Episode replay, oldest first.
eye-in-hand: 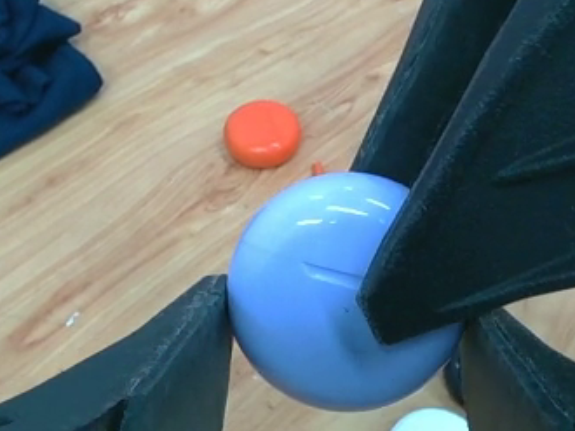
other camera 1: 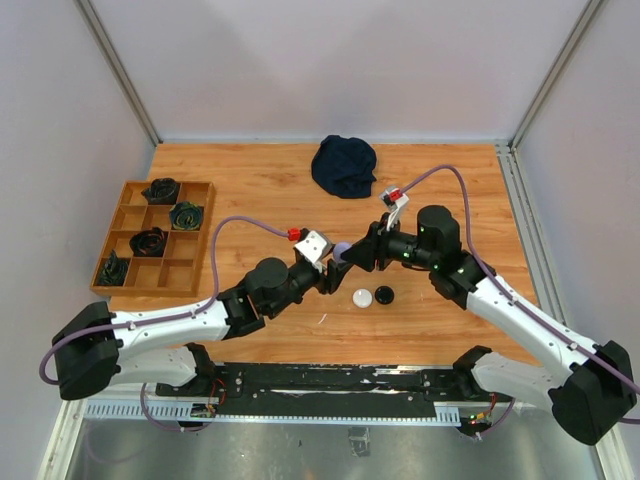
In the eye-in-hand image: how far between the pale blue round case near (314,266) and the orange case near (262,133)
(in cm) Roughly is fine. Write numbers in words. Thirty-one centimetres
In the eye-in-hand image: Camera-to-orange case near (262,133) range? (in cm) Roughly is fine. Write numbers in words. Forty-three centimetres
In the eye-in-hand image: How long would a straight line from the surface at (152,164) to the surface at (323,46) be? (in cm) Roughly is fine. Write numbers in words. Sixteen centimetres
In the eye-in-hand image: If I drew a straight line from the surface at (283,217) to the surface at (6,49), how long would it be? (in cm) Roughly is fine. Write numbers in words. Thirty-eight centimetres
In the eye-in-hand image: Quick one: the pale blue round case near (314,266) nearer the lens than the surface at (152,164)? Yes
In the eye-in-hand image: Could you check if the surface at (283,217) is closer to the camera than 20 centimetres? Yes
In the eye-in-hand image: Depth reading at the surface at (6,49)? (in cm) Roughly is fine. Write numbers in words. Forty-five centimetres
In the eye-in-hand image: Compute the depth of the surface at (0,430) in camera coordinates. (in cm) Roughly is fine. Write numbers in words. Seven centimetres
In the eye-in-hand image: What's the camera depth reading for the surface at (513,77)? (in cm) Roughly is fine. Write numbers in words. Ten centimetres
